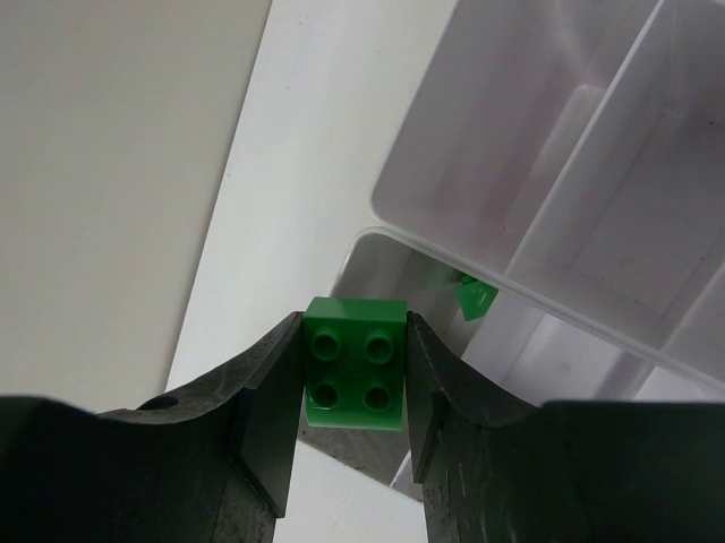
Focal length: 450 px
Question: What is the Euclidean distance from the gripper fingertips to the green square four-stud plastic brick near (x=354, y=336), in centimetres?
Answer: 1.7

